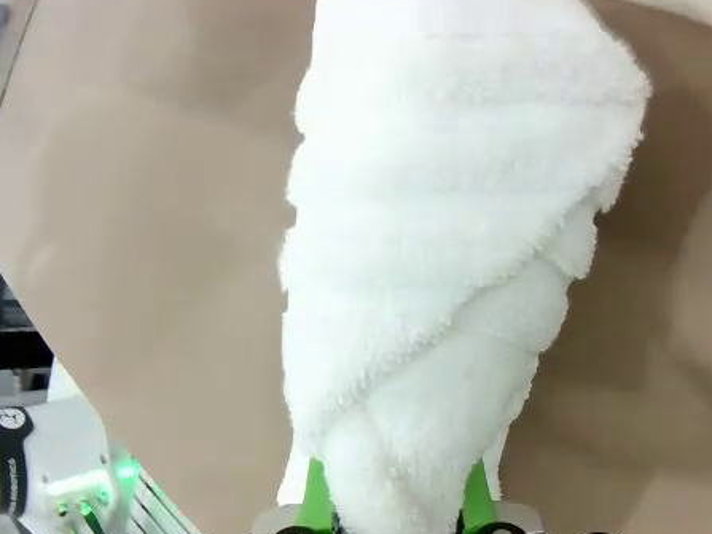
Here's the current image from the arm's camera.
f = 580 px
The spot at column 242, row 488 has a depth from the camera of 11 inches.
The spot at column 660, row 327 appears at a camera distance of 7 inches.
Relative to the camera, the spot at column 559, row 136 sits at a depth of 4 inches.
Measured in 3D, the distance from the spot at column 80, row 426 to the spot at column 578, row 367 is 23 inches.
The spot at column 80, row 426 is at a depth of 23 inches.
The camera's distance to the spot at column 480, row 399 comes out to 4 inches.
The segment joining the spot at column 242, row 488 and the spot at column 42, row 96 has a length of 17 inches.
